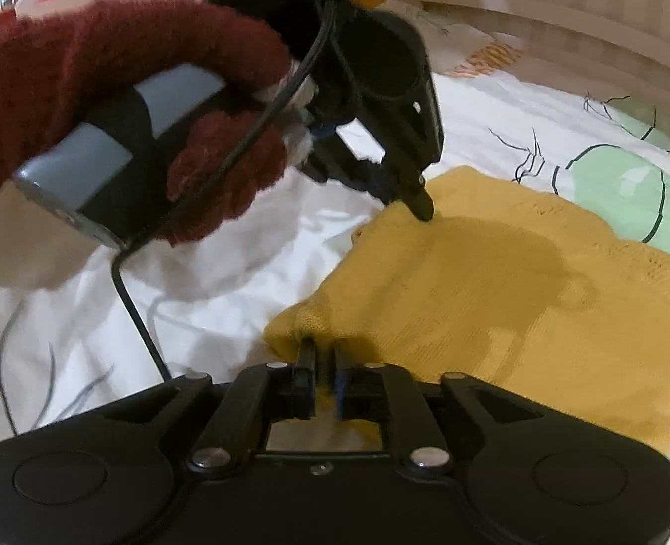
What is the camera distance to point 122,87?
8.2 centimetres

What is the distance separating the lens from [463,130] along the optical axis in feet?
1.336

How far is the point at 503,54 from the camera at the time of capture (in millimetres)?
751

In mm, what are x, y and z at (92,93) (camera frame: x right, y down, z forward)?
(-65, -48, 76)

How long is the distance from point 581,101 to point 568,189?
1.469 feet

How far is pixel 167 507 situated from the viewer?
0.042 metres

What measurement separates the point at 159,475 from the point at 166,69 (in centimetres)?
10.3

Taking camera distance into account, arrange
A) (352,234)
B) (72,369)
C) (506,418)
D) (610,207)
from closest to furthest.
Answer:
(506,418), (72,369), (352,234), (610,207)

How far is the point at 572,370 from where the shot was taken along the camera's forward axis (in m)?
0.146

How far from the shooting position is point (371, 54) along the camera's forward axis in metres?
0.119

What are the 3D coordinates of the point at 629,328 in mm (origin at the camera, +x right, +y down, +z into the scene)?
(166, 33, 159)

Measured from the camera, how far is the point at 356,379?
0.096m

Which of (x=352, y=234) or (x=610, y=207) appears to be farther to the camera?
(x=610, y=207)

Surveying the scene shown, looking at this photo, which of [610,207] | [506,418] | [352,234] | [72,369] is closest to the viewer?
[506,418]

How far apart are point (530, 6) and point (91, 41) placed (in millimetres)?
1181

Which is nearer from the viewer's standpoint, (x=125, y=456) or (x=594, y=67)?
(x=125, y=456)

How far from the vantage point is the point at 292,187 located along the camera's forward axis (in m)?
0.281

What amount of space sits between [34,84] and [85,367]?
0.441ft

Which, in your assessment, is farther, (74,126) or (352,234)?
(352,234)

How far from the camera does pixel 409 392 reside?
0.267 feet

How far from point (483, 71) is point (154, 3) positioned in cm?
79.8

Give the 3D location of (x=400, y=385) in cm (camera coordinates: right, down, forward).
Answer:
(1.6, 2.7, 8.6)

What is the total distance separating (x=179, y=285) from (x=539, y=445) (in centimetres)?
19.0
